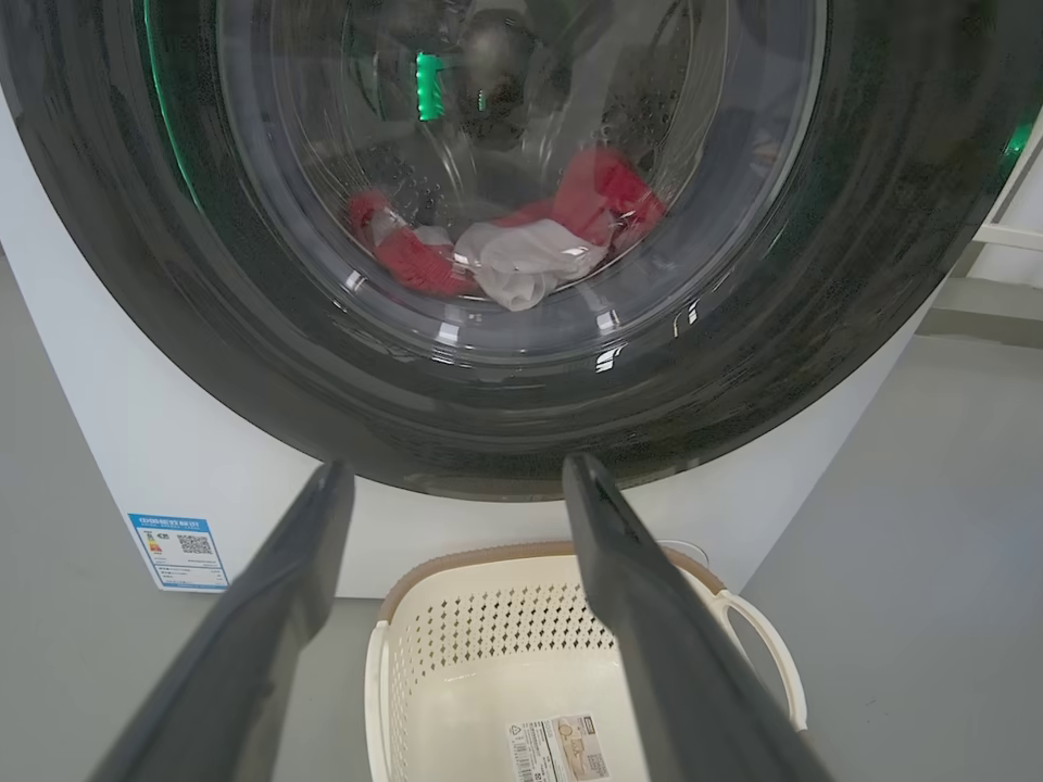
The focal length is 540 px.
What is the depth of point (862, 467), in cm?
77.1
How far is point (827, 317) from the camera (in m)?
0.293
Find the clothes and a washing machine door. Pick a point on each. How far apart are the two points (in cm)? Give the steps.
Clothes: pixel (417, 262), depth ≈ 40.2 cm
Washing machine door: pixel (866, 273), depth ≈ 27.9 cm
Gap across the image ≈ 25.3 cm
Depth gap = 40.2 - 27.9 = 12.3 cm
Total distance = sqrt(gap across the image^2 + depth gap^2) = sqrt(25.3^2 + 12.3^2) = 28.1 cm
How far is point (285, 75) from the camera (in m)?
0.298
